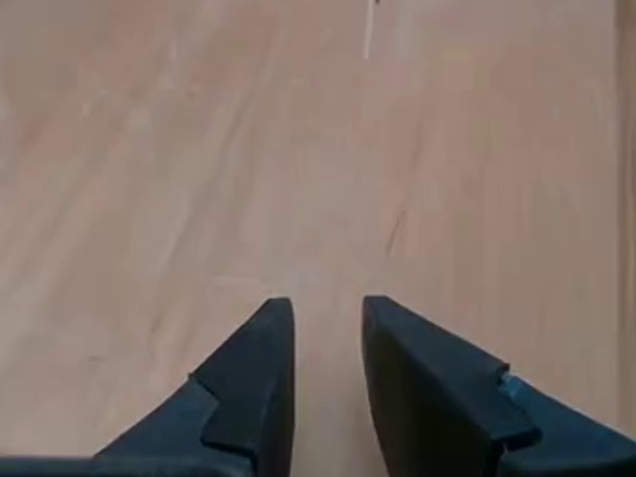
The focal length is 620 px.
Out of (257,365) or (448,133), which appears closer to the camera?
(257,365)

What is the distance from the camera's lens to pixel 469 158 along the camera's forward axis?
0.153m

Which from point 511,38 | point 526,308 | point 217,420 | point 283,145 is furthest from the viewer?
point 511,38

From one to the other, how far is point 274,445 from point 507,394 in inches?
1.15

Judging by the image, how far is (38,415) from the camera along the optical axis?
11.2cm

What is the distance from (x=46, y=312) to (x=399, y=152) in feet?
0.292

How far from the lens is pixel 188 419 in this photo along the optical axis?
6.3 cm

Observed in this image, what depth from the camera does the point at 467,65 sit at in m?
0.171

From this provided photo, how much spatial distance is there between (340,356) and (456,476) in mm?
57

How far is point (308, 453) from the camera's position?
112 millimetres

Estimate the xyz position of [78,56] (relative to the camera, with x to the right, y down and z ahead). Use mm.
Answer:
(-67, -51, 165)

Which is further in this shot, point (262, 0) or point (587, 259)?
point (262, 0)

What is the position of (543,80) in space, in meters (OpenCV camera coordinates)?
(0.060, -0.042, 0.169)

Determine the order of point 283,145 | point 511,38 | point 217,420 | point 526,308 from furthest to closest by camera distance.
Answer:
point 511,38 → point 283,145 → point 526,308 → point 217,420

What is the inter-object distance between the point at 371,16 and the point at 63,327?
12.2 cm

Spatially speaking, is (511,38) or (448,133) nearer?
(448,133)

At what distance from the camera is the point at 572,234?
0.142m

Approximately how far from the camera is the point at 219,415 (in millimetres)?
64

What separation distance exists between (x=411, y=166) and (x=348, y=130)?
19 millimetres

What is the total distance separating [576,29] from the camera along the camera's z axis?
182 millimetres

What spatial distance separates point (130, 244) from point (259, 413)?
0.256ft

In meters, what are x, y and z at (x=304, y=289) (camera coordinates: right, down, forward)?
(-0.003, 0.011, 0.130)

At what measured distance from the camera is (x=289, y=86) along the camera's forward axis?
16.3cm
